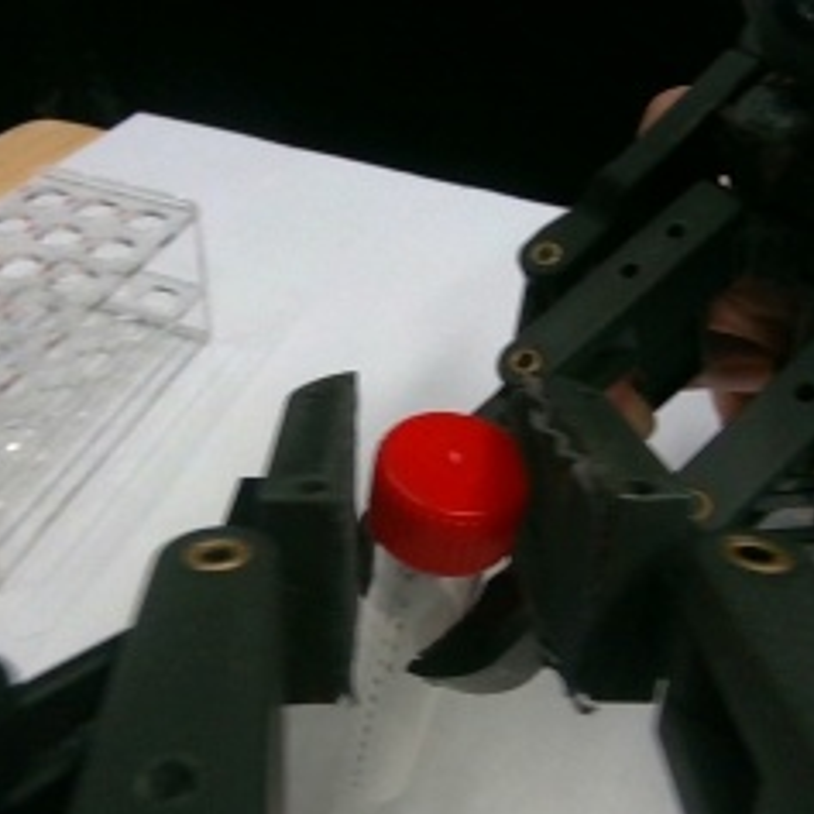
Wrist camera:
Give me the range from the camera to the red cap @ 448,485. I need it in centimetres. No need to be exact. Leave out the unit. 9
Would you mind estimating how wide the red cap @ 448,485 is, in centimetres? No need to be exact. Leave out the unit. 2
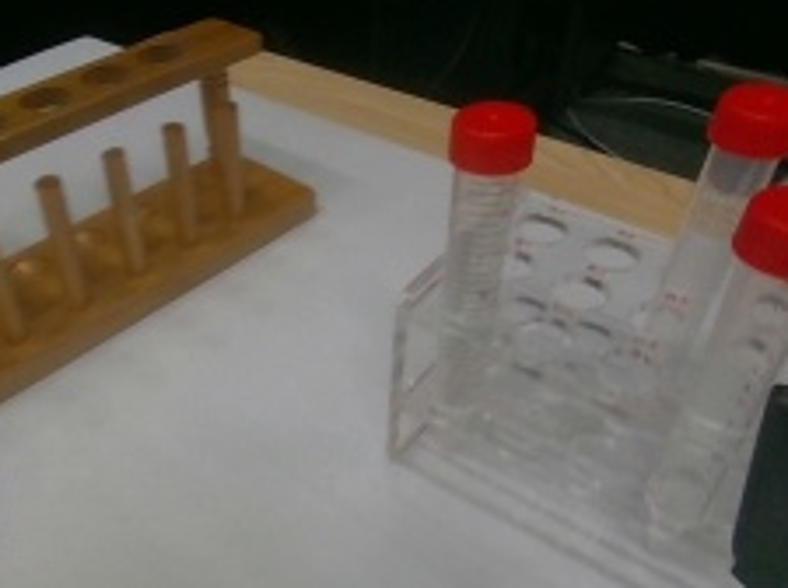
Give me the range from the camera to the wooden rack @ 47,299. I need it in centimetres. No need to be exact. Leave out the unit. 33
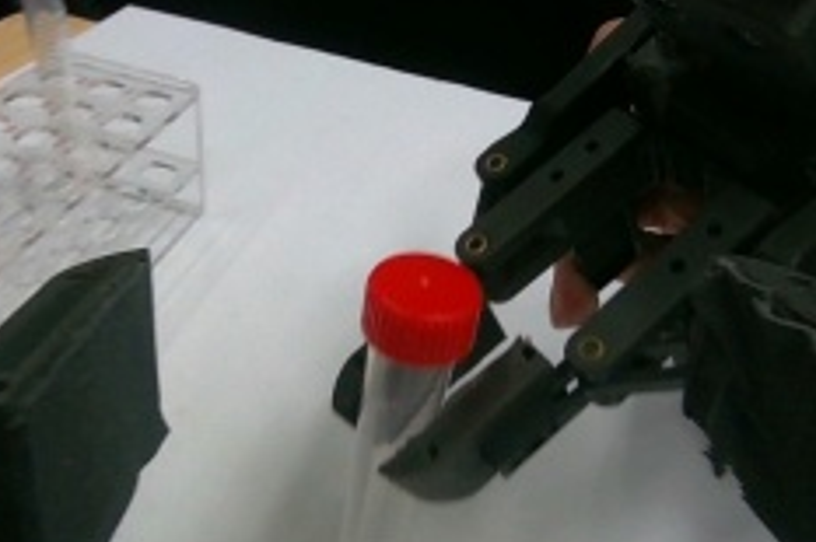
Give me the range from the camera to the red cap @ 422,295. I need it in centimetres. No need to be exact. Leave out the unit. 14
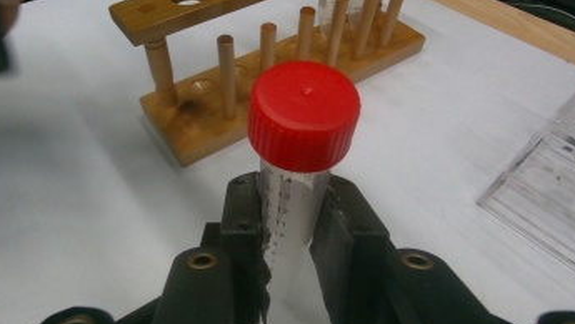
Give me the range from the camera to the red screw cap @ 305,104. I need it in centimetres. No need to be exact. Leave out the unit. 5
